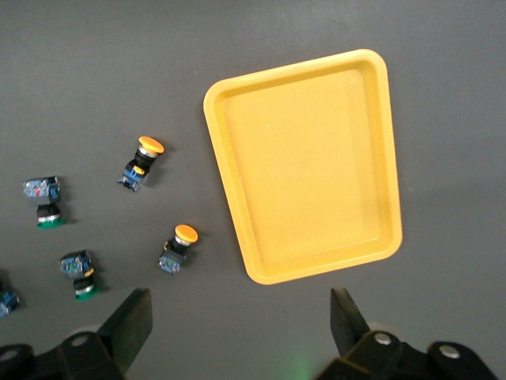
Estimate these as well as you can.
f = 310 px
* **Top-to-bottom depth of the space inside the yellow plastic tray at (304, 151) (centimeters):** 3.0
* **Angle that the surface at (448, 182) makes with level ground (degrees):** 0
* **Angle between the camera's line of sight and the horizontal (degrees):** 74
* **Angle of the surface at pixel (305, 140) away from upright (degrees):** 90
